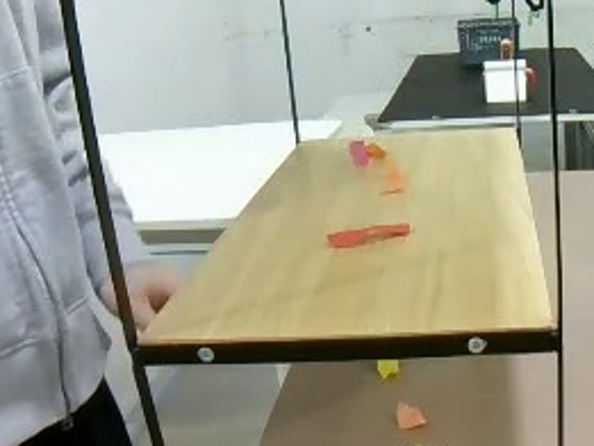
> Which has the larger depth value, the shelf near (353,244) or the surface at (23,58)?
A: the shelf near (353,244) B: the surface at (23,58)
B: the surface at (23,58)
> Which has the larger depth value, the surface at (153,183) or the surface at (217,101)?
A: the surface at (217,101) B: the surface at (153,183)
A: the surface at (217,101)
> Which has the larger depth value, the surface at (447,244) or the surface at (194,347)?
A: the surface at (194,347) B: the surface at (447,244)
B: the surface at (447,244)
